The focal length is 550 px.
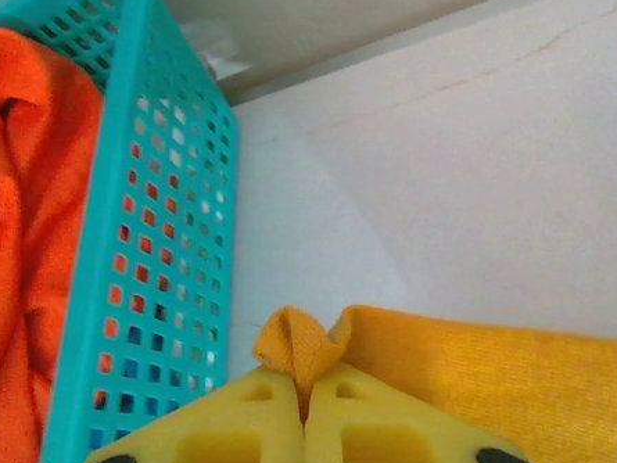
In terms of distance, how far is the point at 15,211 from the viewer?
0.220 m

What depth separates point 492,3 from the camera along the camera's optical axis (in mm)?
235

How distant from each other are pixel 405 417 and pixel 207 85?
0.212m

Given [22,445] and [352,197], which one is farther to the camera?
[352,197]

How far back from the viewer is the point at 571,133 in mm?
199

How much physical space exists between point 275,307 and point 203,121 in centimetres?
9.0

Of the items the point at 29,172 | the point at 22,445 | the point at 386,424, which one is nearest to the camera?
the point at 386,424

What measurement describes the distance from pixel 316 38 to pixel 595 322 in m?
0.187

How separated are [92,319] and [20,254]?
0.298 feet

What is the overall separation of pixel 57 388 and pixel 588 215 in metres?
0.174

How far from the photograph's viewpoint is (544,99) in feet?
0.686

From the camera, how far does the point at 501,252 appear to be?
0.656 ft

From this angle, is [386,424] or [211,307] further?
[211,307]

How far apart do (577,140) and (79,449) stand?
0.188 metres

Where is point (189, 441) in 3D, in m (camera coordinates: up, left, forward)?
(-0.026, 0.015, 0.070)

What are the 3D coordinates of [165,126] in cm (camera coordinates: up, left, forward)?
(4.1, 5.6, 21.2)

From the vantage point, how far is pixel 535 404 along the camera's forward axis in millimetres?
154

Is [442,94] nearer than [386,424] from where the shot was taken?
No

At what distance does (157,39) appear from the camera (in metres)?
0.211

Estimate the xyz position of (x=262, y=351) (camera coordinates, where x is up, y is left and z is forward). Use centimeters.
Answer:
(-1.9, 0.7, 8.9)

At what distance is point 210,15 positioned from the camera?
270 mm

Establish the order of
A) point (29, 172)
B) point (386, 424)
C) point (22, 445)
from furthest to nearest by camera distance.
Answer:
1. point (29, 172)
2. point (22, 445)
3. point (386, 424)

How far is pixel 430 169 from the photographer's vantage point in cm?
22.6
